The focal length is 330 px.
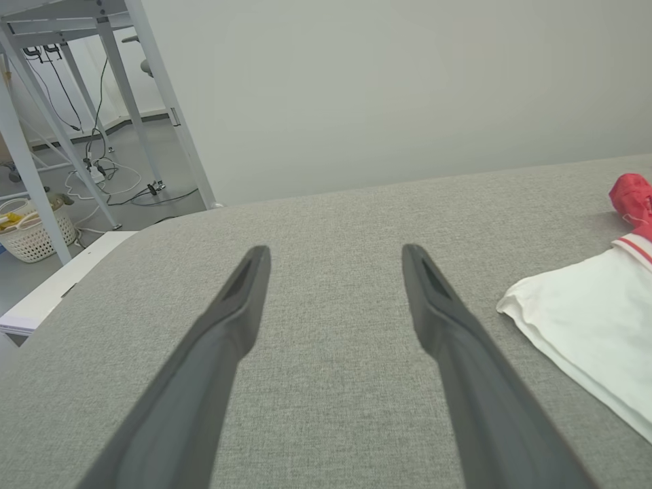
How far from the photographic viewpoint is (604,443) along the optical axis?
16.2 centimetres

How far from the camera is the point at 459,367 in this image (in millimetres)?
68

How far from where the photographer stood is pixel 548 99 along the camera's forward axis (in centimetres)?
55.5

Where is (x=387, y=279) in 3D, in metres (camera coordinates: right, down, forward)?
(0.051, 0.028, 0.274)

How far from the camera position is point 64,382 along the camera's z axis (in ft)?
0.830

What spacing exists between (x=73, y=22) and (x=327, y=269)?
1.527m

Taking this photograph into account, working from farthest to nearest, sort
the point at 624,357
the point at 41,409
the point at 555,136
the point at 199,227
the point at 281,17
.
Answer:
the point at 555,136 → the point at 281,17 → the point at 199,227 → the point at 41,409 → the point at 624,357

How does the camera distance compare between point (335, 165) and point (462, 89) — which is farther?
point (335, 165)

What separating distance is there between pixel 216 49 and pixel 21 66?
3.068 ft

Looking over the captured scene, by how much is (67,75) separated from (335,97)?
2.521m

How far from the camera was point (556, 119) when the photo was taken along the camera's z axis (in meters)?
0.575

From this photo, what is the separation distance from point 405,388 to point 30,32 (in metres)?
1.592

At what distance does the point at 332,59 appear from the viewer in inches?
21.42

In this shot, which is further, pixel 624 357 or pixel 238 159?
pixel 238 159

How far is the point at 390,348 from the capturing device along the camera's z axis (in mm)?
224

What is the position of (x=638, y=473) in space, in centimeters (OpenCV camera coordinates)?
(14.7, 10.8, 15.0)

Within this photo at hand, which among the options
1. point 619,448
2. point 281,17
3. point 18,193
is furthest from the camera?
point 18,193

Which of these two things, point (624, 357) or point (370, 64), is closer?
point (624, 357)

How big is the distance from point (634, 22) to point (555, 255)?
50.8 centimetres

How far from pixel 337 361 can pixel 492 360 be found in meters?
0.170

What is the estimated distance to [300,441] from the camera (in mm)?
189

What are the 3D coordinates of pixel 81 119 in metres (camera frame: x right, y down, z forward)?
(-1.800, -0.925, 2.342)

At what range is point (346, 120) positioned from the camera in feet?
1.983
